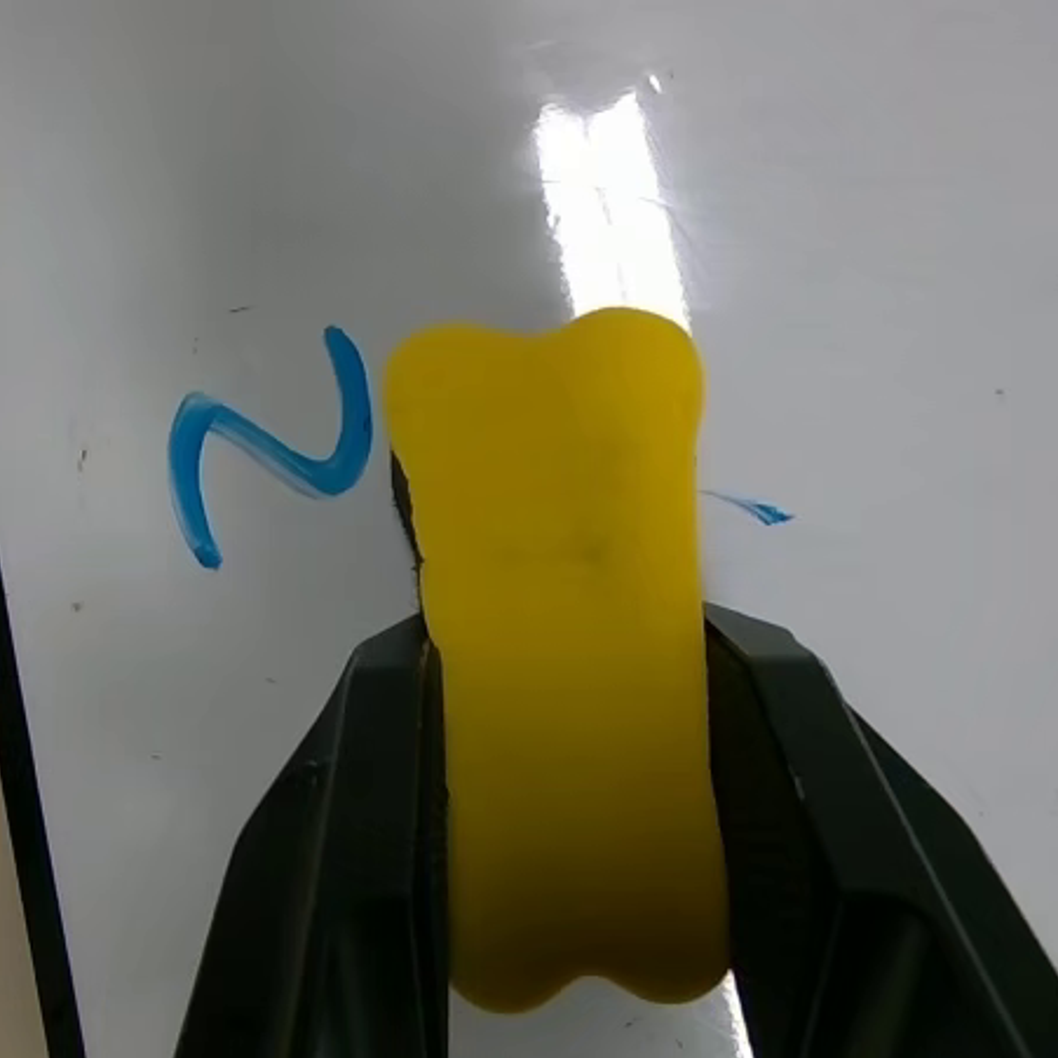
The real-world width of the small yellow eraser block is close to 0.9 in.
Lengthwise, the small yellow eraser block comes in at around 2.3 in.
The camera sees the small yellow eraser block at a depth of 3.4 in.
